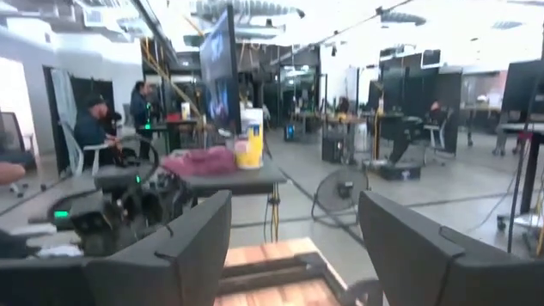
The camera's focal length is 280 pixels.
In this image, the depth of the surface at (x=161, y=218) is roughly 0.5 meters.
The surface at (x=351, y=42) appears at a camera distance of 5.2 meters.
In this photo, of the surface at (x=498, y=43) and the surface at (x=229, y=95), the more distant one is the surface at (x=498, y=43).
The estimated depth of the surface at (x=353, y=237) from the camera is 2.5 meters.
The distance between the lens and the surface at (x=437, y=35) is 4.9 meters.
The distance between the camera and the surface at (x=281, y=82) comes out to 5.5 meters.
